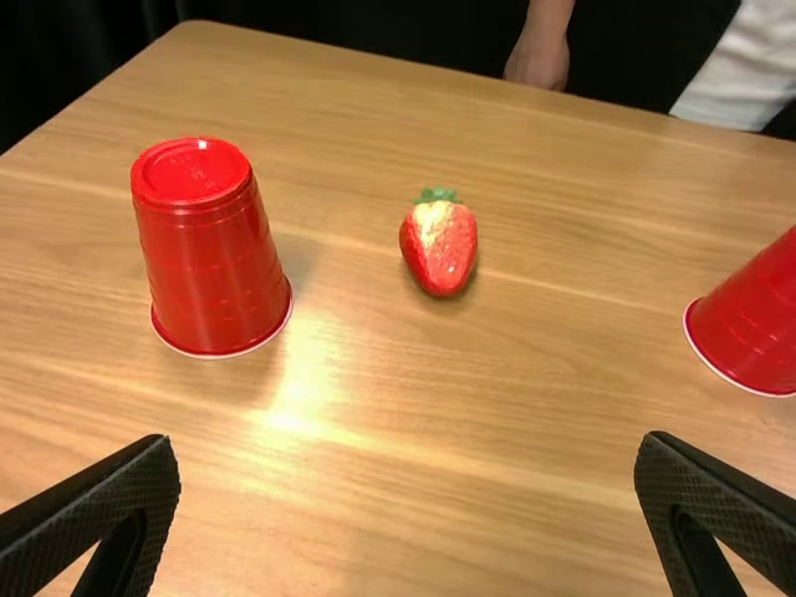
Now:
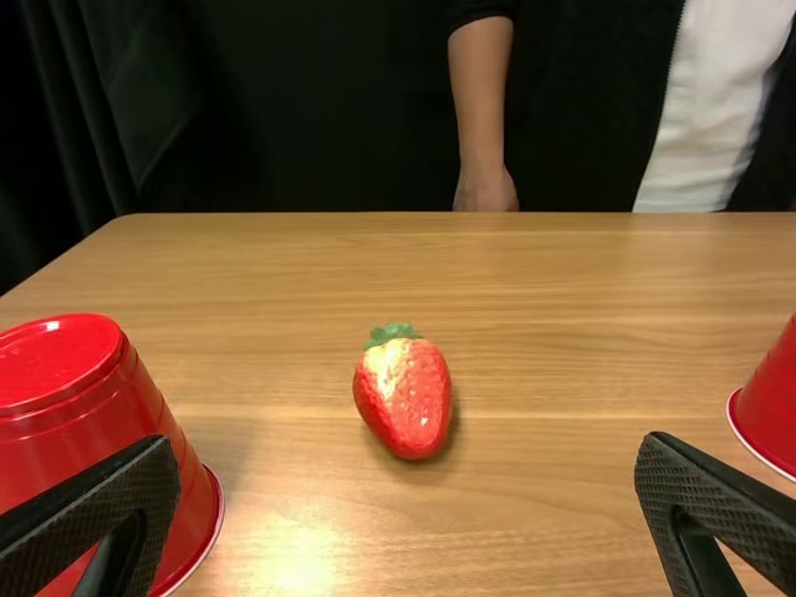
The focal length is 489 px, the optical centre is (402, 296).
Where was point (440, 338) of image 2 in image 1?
[473, 205]
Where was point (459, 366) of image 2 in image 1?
[485, 231]
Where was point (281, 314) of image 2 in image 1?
[340, 155]
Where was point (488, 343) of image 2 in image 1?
[512, 217]
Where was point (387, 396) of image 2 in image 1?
[427, 245]
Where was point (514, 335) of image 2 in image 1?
[535, 214]
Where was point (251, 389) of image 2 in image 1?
[314, 217]
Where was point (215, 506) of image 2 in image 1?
[287, 301]
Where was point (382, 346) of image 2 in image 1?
[429, 204]
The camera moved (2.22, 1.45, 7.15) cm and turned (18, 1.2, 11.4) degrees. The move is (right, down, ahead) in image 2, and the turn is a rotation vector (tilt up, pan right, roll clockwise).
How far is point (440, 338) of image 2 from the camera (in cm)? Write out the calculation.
Match in image 1: (473, 205)
Lens distortion: small
Corrected for the turn = (473, 205) rotated by (-18, -1.2, -11.4) degrees = (458, 348)
Disparity in x = 458 - 440 = 18 px
Pixels from centre = 458 - 402 = 56 px
Depth = (focal length * move right - pixels from centre * move ahead) / disparity = (489 * 2.22 - 56 * 7.15) / 18 = (1085.58 - 400.4) / 18 = 685.18 / 18 = 38.1 cm
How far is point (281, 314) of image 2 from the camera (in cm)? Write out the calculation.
Match in image 1: (340, 155)
Lens distortion: small
Corrected for the turn = (340, 155) rotated by (-18, -1.2, -11.4) degrees = (321, 327)
Disparity in x = 321 - 281 = 40 px
Pixels from centre = 321 - 402 = -81 px
Depth = (focal length * move right - pixels from centre * move ahead) / disparity = (489 * 2.22 - (-81) * 7.15) / 40 = (1085.58 - (-579.15)) / 40 = 1664.73 / 40 = 41.6 cm
